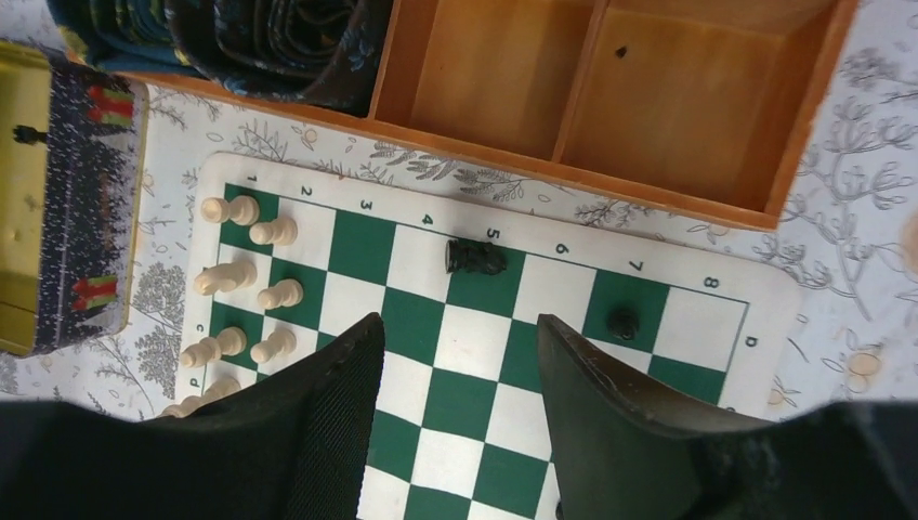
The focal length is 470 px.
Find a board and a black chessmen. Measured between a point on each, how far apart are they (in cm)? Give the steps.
Board: pixel (460, 465), depth ≈ 26.9 cm
Black chessmen: pixel (473, 257), depth ≈ 24.5 cm
Offset in the image plane ≈ 12.0 cm
Depth offset = 26.9 - 24.5 = 2.4 cm
Straight-line distance = √(offset in the image plane² + depth offset²) = √(12.0² + 2.4²) = 12.2 cm
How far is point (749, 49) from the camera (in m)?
0.213
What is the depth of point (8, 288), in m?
0.320
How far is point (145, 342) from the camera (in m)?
0.309
